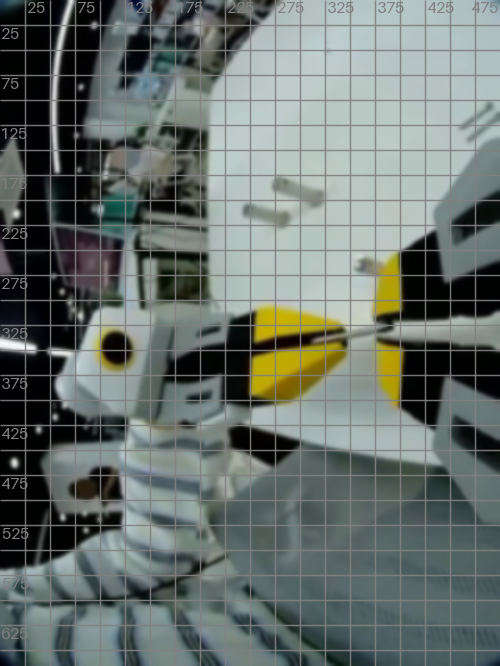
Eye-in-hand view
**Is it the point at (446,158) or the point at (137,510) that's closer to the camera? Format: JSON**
{"answer": "point at (446,158)"}

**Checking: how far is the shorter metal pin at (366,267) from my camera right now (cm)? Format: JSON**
{"answer_cm": 17.2}

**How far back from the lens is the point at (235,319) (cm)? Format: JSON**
{"answer_cm": 15.7}

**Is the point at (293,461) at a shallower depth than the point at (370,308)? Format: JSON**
{"answer": false}

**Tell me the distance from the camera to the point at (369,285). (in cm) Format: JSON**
{"answer_cm": 23.7}

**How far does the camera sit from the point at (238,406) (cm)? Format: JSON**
{"answer_cm": 13.9}

